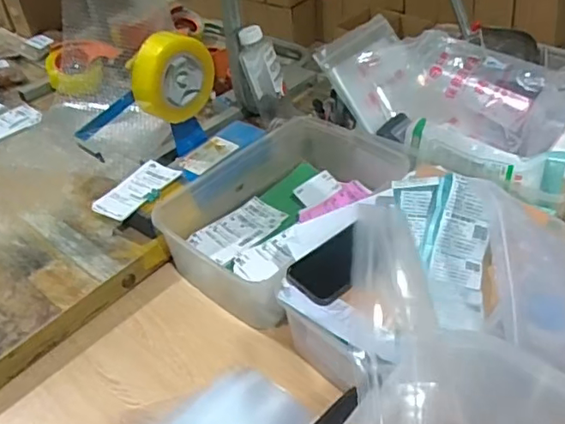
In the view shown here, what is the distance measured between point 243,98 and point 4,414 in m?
0.616

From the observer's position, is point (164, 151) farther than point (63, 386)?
Yes

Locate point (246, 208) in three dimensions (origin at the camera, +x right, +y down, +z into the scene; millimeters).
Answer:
(-60, -6, 940)

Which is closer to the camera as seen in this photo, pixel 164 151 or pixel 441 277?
pixel 441 277

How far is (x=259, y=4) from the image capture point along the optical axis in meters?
2.737

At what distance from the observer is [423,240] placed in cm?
71.0

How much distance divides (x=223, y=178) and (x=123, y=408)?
1.226ft

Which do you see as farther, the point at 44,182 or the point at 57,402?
the point at 44,182

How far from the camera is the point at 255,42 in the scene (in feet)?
3.104

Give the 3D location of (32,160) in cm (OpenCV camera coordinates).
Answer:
(-45.2, -9.2, 102.0)

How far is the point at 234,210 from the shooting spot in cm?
93.7

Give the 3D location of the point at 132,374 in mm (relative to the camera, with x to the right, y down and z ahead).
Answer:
(-198, 214, 746)

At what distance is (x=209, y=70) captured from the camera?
85.6cm

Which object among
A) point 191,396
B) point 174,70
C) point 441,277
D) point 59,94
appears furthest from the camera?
point 59,94

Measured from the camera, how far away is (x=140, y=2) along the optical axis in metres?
1.251

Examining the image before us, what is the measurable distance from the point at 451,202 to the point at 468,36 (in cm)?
50.0

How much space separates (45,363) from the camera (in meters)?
0.769

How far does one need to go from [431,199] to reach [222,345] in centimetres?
33.8

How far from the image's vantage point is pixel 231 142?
0.981 metres

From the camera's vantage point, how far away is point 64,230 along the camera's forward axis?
2.893ft

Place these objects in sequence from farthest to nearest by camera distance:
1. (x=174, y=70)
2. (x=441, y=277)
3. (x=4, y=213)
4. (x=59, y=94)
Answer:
1. (x=59, y=94)
2. (x=4, y=213)
3. (x=174, y=70)
4. (x=441, y=277)

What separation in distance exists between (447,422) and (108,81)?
1020 millimetres

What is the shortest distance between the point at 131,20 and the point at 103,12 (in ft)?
0.194
